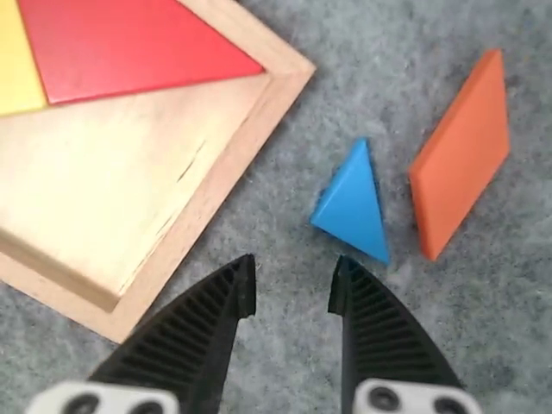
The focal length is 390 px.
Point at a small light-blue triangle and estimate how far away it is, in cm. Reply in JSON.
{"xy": [348, 213], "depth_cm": 13.8}
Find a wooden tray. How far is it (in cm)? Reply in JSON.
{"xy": [114, 185], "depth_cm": 13.6}
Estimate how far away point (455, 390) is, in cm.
7.5
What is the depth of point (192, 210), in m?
0.13
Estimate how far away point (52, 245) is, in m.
0.14
